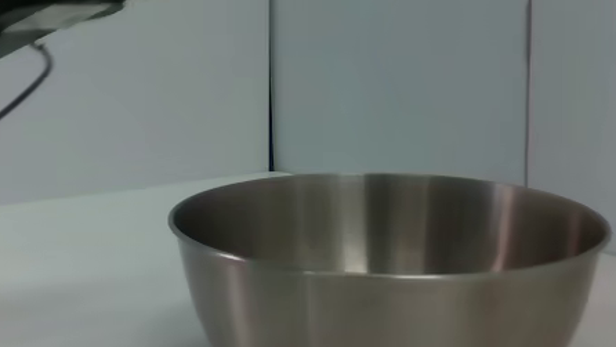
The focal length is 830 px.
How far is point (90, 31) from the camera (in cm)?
95.2
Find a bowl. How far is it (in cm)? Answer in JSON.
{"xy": [388, 295], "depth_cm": 34.4}
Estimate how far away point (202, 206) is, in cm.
49.2
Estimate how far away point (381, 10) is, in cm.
88.2
